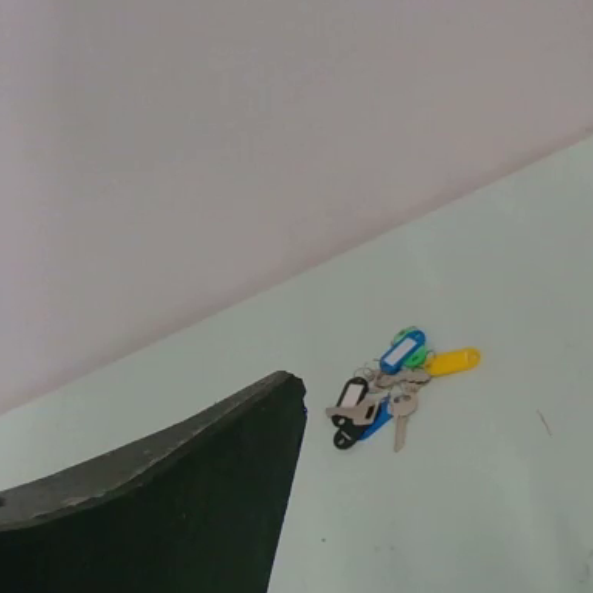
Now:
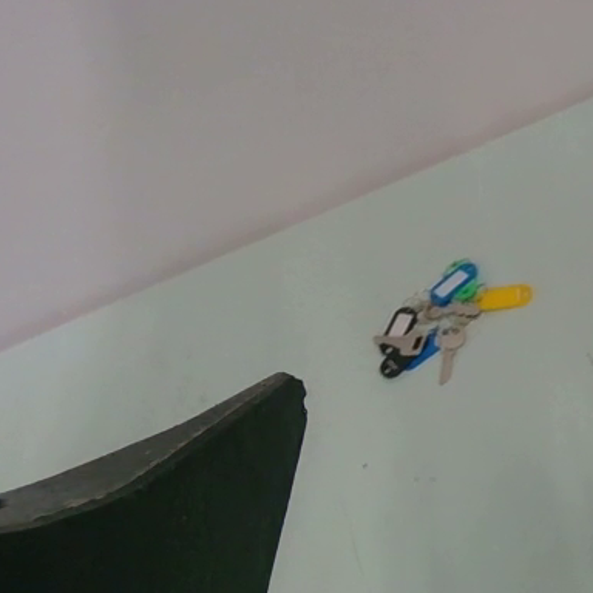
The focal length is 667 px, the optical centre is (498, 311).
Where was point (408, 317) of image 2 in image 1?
[359, 387]
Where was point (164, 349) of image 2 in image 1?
[106, 437]
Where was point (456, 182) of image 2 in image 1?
[399, 253]
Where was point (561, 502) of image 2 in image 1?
[523, 559]
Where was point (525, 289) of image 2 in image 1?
[473, 352]
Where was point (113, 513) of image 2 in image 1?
on the gripper
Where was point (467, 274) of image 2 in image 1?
[415, 341]
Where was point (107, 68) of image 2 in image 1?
[44, 158]
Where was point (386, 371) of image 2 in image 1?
[340, 442]
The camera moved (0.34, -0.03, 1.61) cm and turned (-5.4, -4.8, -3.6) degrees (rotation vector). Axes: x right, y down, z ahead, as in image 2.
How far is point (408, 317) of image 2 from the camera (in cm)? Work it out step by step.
In image 1: (359, 387)
Lens distortion: small
Corrected for the turn = (359, 387) rotated by (5.4, 4.8, 3.6) degrees = (415, 316)
Shift in x = 415 − 408 = 7 px, too small to triangulate
Depth by eye ≈ 56.4 cm
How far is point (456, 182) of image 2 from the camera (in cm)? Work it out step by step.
In image 1: (399, 253)
Lens distortion: small
Corrected for the turn = (399, 253) rotated by (5.4, 4.8, 3.6) degrees = (460, 185)
Shift in x = 460 − 456 = 4 px, too small to triangulate
Depth by eye ≈ 66.5 cm
